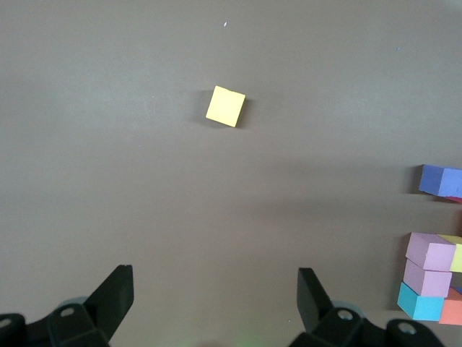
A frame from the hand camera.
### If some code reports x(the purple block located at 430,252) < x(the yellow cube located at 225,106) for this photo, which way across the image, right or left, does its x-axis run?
left

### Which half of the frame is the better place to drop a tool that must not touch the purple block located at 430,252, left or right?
left

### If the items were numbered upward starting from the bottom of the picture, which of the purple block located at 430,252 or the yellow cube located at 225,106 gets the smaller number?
the purple block

